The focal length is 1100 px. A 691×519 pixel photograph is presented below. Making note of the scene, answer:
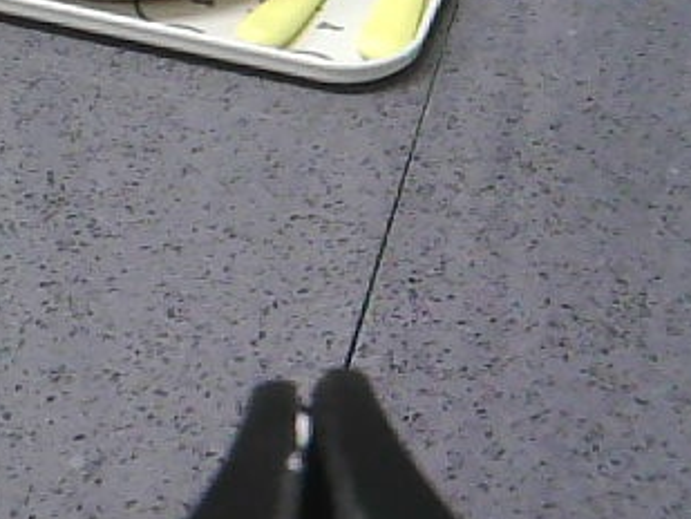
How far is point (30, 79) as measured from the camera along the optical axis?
42.4cm

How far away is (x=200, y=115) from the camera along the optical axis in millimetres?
414

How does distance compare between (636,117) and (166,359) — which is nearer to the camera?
(166,359)

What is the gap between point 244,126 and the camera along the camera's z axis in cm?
41.1

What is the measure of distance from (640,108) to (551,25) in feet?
0.208

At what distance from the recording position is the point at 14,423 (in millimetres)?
308

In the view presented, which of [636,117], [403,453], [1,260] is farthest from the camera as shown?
[636,117]

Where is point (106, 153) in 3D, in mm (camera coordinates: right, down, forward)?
(-87, -38, 394)

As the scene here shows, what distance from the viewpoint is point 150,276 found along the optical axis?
35.1 cm

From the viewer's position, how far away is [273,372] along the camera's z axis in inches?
12.86

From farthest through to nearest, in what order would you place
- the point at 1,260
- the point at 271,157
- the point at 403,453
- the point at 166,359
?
the point at 271,157, the point at 1,260, the point at 166,359, the point at 403,453

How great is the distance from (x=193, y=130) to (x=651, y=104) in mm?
180

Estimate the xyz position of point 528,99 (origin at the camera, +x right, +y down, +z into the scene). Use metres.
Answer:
(0.072, -0.063, 0.434)

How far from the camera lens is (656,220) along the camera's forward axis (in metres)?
0.387

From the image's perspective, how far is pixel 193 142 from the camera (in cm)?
40.3

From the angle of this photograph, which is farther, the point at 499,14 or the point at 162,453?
the point at 499,14

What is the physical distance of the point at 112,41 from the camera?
448mm

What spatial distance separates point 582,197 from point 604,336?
0.065m

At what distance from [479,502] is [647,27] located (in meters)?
0.259

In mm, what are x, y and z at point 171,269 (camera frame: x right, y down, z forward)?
(-56, 3, 354)

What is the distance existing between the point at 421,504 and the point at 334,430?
1.4 cm

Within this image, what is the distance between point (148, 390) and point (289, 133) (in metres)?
0.129

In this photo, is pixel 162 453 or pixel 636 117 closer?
pixel 162 453
